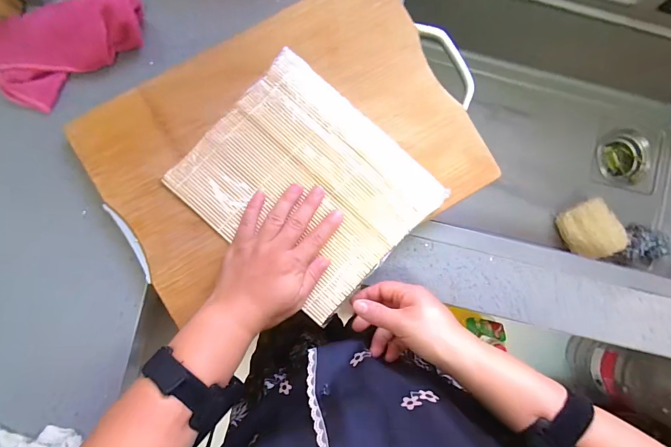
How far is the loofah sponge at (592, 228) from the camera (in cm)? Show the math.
Edge pixels: (564, 245), (618, 218)
True size ≈ 10.1 cm
Size in pixels = sqrt((618 - 564)^2 + (245 - 218)^2) = 60 px
Focal length ≈ 350 px
Distance = focal length * true size / size in pixels = 350 * 10.1 / 60 = 58.9 cm
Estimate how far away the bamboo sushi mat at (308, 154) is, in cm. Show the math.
Edge pixels: (224, 115), (384, 260)
True size ≈ 23.6 cm
Size in pixels = sqrt((384 - 224)^2 + (260 - 115)^2) = 216 px
Distance = focal length * true size / size in pixels = 350 * 23.6 / 216 = 38.2 cm
